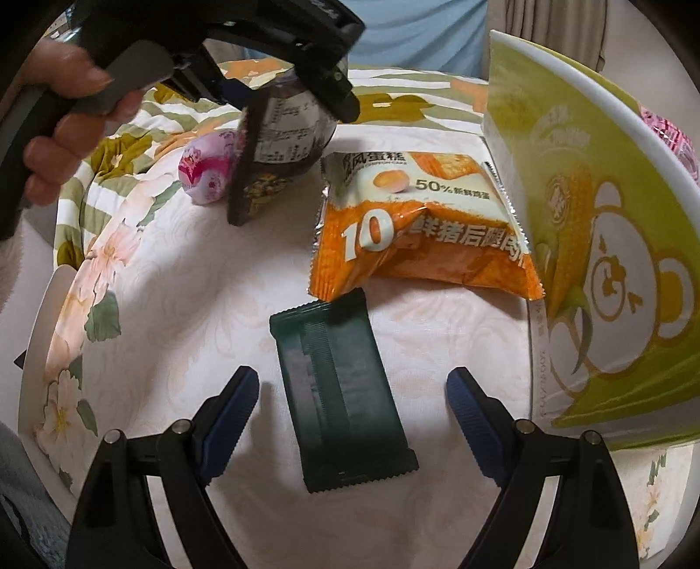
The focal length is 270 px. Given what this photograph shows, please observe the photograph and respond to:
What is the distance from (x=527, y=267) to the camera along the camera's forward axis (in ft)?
0.374

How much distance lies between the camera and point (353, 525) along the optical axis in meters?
0.091

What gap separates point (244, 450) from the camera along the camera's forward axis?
0.111 meters

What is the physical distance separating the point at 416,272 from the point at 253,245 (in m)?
0.105

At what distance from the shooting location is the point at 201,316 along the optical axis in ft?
0.483

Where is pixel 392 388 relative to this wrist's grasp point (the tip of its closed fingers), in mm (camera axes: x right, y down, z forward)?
(19, 6, -8)

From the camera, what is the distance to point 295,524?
0.092 m

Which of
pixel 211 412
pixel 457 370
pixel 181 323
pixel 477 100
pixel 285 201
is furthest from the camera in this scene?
pixel 477 100

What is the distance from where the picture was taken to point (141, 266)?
6.72 inches

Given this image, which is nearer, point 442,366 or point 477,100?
point 442,366

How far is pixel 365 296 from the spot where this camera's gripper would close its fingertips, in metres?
0.042

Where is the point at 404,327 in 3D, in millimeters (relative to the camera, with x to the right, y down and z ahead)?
(28, 14, 135)

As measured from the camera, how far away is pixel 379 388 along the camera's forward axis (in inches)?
4.75

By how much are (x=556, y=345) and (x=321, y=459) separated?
0.118 meters

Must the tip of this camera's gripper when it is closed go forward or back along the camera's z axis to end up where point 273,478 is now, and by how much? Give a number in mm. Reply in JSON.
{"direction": "back", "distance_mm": 25}

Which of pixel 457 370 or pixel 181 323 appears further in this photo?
pixel 181 323

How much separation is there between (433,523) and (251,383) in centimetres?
10.6

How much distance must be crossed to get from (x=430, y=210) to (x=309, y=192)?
0.379 ft

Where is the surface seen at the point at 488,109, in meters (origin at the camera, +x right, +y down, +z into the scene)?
(0.134, -0.184, 0.185)

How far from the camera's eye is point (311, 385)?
0.401 feet

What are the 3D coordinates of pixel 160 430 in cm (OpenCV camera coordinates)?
(-11.2, 7.7, 11.5)

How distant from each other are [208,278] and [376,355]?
118 mm

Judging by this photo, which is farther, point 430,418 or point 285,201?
point 285,201

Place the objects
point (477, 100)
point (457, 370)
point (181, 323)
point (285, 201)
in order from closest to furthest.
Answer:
point (457, 370) → point (181, 323) → point (285, 201) → point (477, 100)

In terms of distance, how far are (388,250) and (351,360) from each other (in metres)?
0.055

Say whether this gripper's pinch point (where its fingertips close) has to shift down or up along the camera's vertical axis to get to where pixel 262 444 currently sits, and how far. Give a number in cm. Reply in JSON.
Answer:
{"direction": "down", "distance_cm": 3.4}

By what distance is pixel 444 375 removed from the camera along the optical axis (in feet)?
0.399
